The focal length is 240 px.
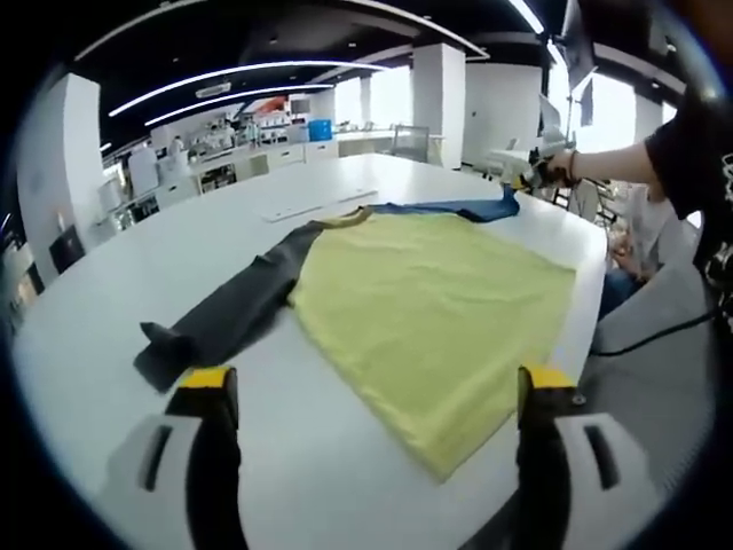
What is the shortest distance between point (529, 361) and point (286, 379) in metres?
0.242

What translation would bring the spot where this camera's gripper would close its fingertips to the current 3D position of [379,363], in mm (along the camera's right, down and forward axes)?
(6, 36, 92)

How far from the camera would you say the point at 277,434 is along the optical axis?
15.3 cm

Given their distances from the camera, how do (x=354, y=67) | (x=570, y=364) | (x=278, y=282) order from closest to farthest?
(x=570, y=364)
(x=278, y=282)
(x=354, y=67)

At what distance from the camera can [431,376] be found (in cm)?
20.0

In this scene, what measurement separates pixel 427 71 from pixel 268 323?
4.694 metres

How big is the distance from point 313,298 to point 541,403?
27.1 centimetres

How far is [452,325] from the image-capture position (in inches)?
9.90

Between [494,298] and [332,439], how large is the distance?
9.67 inches

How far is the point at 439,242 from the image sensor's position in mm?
396

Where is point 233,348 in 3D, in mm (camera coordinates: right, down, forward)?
(-161, 86, 228)

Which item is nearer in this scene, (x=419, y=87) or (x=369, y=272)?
(x=369, y=272)

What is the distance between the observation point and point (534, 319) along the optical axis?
24.5cm

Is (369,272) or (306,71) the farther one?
(306,71)

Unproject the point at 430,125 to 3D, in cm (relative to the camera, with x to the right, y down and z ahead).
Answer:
(97.1, -262.1, 366.1)

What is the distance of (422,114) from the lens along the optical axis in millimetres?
3664

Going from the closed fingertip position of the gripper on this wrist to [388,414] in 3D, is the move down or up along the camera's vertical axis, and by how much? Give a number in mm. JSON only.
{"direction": "down", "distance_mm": 64}

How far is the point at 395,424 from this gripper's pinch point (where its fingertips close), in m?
0.081

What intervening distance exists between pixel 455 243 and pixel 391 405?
29.3cm

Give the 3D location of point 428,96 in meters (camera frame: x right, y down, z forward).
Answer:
(0.942, -3.102, 3.368)

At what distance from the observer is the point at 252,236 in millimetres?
442

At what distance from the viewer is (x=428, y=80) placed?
318.2 centimetres

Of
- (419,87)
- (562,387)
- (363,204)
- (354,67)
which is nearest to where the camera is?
(562,387)

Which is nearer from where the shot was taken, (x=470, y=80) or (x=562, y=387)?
(x=562, y=387)

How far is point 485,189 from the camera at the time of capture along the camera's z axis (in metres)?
0.679

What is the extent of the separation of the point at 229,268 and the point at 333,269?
18.7cm

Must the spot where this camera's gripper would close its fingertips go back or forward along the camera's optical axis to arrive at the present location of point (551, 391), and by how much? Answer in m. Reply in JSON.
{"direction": "back", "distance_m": 0.054}
